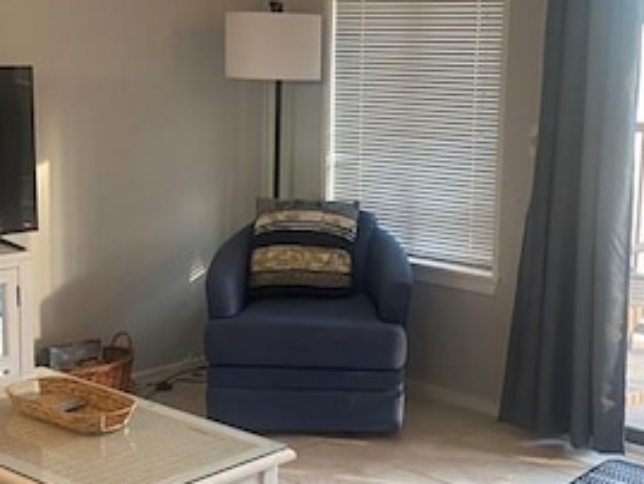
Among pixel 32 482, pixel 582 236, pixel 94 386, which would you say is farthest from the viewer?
pixel 582 236

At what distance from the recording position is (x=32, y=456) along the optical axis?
2737mm

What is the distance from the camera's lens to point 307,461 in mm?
4043

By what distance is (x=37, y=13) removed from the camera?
14.3 feet

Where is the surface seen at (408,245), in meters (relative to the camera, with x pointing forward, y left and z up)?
(4.91, -0.38, -0.02)

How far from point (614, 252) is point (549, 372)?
53 cm

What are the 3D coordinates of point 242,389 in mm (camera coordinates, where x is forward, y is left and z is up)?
(4228, 294, -550)

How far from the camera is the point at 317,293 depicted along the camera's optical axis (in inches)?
181

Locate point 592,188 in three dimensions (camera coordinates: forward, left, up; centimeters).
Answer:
(403, -97, 19)

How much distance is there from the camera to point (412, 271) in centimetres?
471

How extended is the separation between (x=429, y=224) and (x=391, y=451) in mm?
1099

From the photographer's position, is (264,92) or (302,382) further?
(264,92)

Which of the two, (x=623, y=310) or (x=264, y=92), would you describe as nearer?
(x=623, y=310)

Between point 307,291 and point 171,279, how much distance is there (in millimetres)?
765

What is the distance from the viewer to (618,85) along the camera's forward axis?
3.93 m

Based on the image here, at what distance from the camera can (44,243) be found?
4.53 metres

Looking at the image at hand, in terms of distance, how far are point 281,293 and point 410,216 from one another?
71 centimetres

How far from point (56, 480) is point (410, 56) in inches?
108

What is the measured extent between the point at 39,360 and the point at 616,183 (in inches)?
90.9

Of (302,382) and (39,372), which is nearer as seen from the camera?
(39,372)

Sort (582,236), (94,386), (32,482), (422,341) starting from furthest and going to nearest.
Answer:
1. (422,341)
2. (582,236)
3. (94,386)
4. (32,482)

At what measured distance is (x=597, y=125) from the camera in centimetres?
399

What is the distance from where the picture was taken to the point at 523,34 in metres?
4.36
